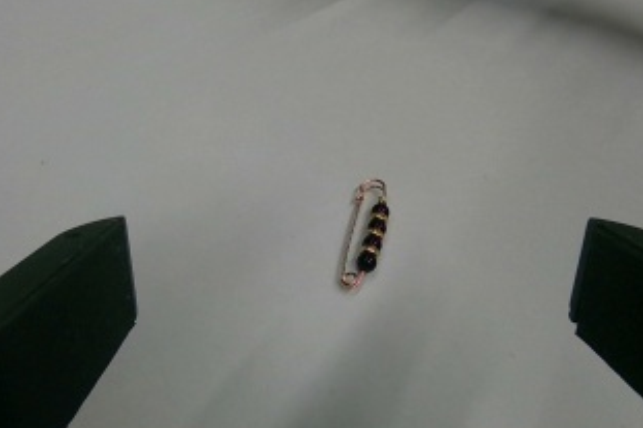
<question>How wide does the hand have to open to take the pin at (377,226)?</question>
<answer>Just about 1.5 centimetres.</answer>
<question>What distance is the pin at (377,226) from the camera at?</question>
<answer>About 18.0 centimetres from the camera.</answer>
